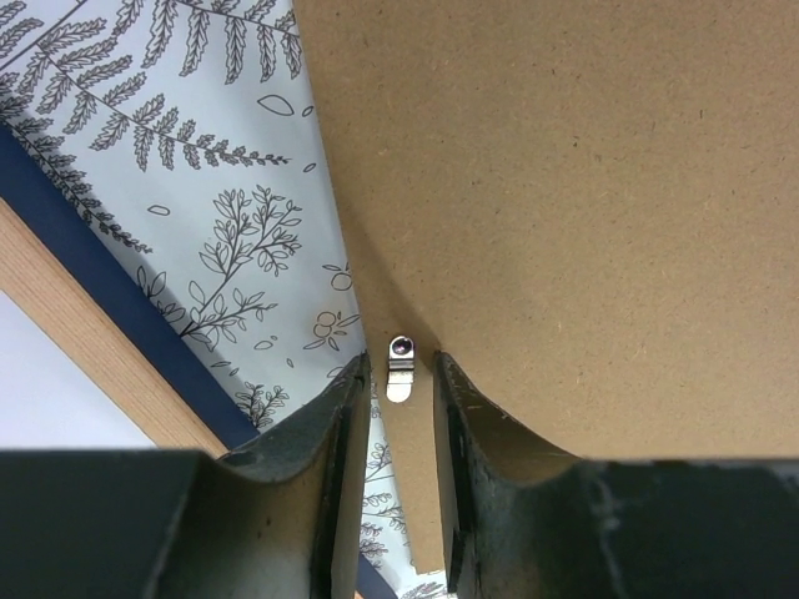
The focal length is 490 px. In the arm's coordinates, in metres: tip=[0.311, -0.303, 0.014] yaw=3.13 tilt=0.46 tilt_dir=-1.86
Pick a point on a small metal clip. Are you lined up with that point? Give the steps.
Small metal clip: at (401, 350)
Going straight down, the gripper lands at: (399, 363)
Offset right in the image ~ 0.001 m
Offset up in the image ~ 0.004 m
Image right, in the arm's axes = (cos(yaw), sin(yaw)) = (cos(3.13), sin(3.13)) = (-1.000, 0.012)
Image up, in the arm's axes = (-sin(yaw), cos(yaw)) = (-0.012, -1.000)
Move = offset right * image right + offset up * image up = 0.001 * (-1.000, 0.012) + 0.004 * (-0.012, -1.000) = (-0.001, -0.004) m
Target = tip + move = (0.311, -0.303) + (-0.001, -0.004) = (0.310, -0.307) m
Length of the move = sqrt((-0.001)**2 + (-0.004)**2) = 0.004 m
Lined up (within 0.02 m)? 0.004 < 0.02, so yes
